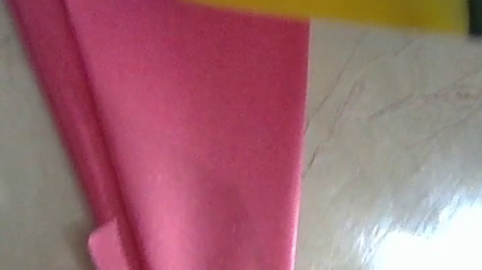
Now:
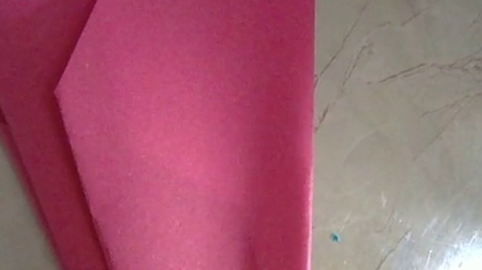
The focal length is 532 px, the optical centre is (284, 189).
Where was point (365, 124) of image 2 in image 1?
[351, 164]
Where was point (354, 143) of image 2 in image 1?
[339, 185]
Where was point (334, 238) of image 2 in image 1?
out of view
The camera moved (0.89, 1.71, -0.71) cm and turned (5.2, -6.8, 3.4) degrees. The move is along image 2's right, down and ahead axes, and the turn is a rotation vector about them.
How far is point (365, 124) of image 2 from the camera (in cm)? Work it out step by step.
In image 1: (351, 164)
Lens distortion: small
With the camera's turn undone = (351, 164) rotated by (-5.2, 6.8, -3.4) degrees = (416, 206)
Parallax in y = 206 - 124 = 82 px
Pixels from centre = 206 - 189 = 17 px
Depth = (focal length * move down - pixels from centre * move ahead) / parallax = (532 * 1.71 - 17 * (-0.71)) / 82 = (909.72 - (-12.07)) / 82 = 921.79 / 82 = 11.2 cm
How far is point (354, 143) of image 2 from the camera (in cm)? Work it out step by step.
In image 1: (339, 185)
Lens distortion: small
With the camera's turn undone = (339, 185) rotated by (-5.2, 6.8, -3.4) degrees = (405, 229)
Parallax in y = 229 - 143 = 86 px
Pixels from centre = 229 - 189 = 40 px
Depth = (focal length * move down - pixels from centre * move ahead) / parallax = (532 * 1.71 - 40 * (-0.71)) / 86 = (909.72 - (-28.4)) / 86 = 938.12 / 86 = 10.9 cm
